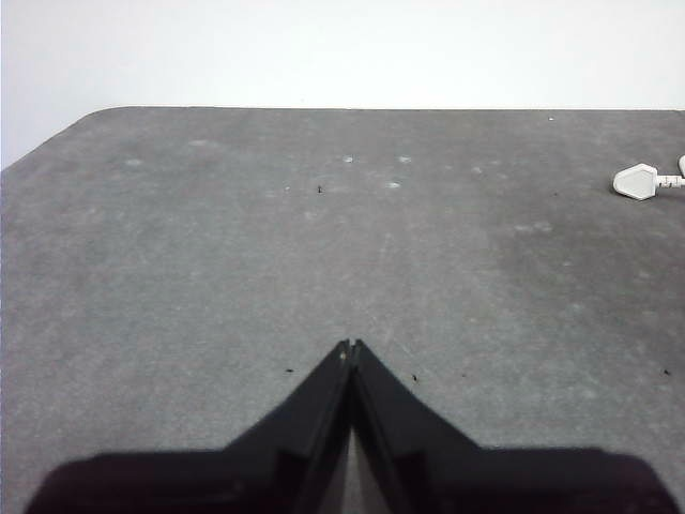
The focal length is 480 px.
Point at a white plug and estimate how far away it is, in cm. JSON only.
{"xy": [639, 180], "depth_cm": 46.3}
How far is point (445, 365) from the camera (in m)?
0.282
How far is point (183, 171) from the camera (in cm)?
51.0
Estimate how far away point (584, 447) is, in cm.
23.9
